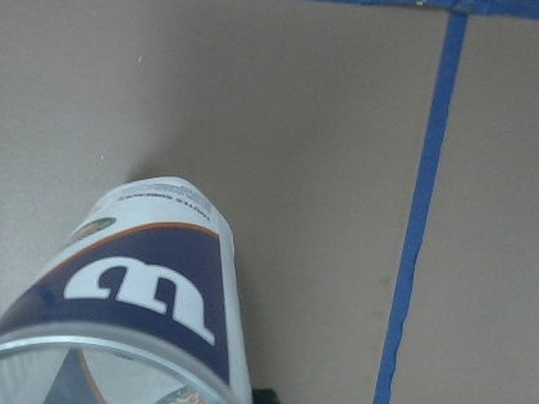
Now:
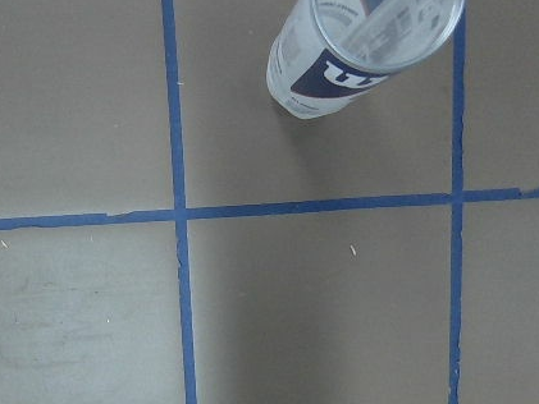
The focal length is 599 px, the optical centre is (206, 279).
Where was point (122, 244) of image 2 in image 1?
out of view
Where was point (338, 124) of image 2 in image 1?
hidden
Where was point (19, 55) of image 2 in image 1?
out of view
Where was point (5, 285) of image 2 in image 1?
out of view
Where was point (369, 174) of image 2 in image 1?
[256, 380]
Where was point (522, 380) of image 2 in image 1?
out of view
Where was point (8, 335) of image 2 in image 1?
out of view
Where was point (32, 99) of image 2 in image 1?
out of view
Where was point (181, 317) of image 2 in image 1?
out of view
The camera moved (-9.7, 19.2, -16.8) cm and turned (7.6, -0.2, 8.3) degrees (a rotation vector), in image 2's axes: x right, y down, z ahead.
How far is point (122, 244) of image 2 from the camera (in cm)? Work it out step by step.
Same point in image 1: out of view, so can't triangulate
Depth by eye: about 52.1 cm
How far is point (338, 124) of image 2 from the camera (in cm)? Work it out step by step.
Same point in image 1: hidden, so can't triangulate
Depth by eye: about 50.8 cm
